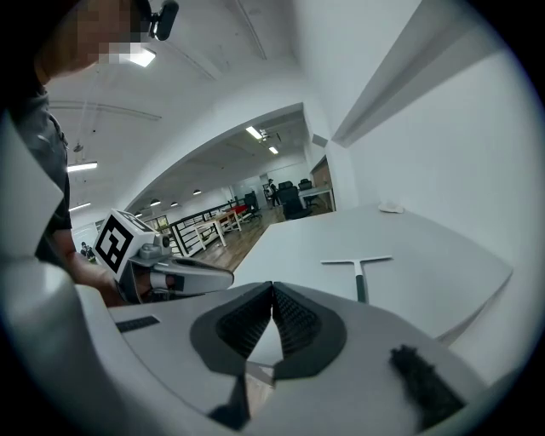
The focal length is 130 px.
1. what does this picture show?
A gripper's-eye view of a white table with a T-shaped tool on it, with a person at the left and an office-like room behind.
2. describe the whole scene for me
A fisheye view looks past dark ribbed gripper fingers onto a white table with a T-shaped tool and a small pale item near its far edge. On the left, a person in a dark top is next to a device with a black-and-white marker cube. Behind is a large white-walled room with desks, office chairs and ceiling lights.
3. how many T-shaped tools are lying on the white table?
Just one.
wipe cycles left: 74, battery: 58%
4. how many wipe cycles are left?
There are 74 wipe cycles left.
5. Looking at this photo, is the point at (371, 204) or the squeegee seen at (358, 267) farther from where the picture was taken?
the point at (371, 204)
